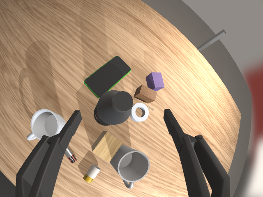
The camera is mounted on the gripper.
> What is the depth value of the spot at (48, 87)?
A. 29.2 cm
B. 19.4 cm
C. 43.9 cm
A
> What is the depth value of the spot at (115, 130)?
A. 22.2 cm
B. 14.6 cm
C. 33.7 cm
C
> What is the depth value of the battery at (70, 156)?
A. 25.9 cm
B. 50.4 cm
A
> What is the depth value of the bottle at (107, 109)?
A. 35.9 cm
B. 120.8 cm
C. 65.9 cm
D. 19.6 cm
D
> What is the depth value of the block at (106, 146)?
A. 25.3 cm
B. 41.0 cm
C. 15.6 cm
A
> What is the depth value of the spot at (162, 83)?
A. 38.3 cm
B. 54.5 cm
A
